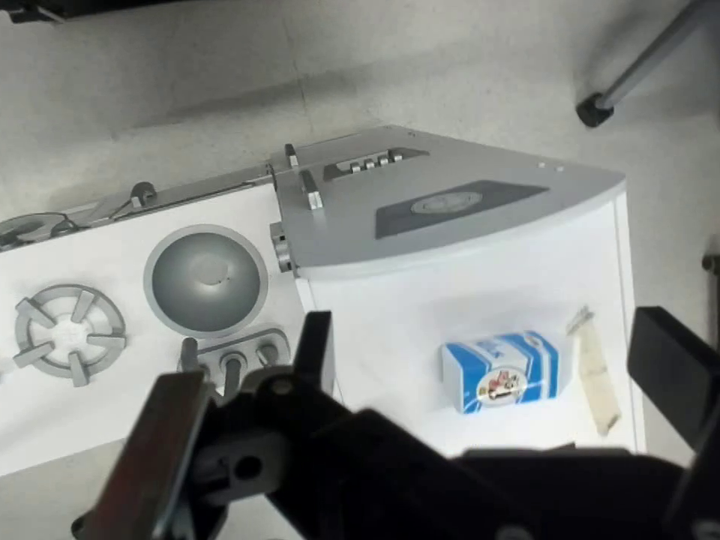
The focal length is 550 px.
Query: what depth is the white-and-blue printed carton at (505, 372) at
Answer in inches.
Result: Depth: 15.5 in.
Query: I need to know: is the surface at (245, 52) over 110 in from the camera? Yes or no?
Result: no
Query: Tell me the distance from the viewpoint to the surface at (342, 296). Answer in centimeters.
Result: Roughly 39.6 cm from the viewpoint.
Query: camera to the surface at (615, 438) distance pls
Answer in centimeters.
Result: Its depth is about 46.7 cm.
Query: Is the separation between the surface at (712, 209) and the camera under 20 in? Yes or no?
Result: no
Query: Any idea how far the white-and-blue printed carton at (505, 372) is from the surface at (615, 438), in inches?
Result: Estimated: 6.1 in.
